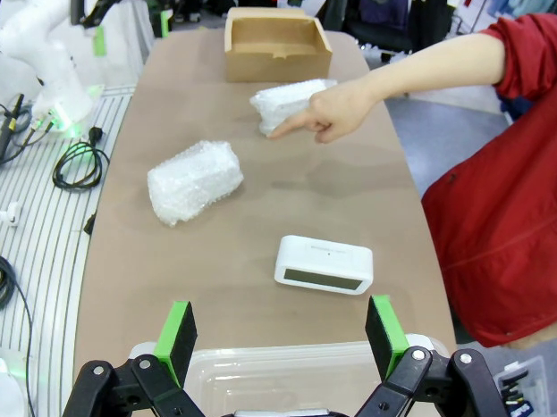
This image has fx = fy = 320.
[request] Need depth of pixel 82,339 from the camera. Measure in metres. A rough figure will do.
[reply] about 0.40 metres
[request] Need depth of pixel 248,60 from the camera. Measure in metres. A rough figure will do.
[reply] about 0.68 metres
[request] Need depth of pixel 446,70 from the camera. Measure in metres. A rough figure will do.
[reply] about 0.42 metres
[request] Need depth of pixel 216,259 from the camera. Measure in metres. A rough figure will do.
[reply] about 0.50 metres
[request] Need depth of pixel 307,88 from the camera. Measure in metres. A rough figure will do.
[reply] about 0.61 metres
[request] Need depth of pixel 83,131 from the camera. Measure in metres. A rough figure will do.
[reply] about 0.79 metres
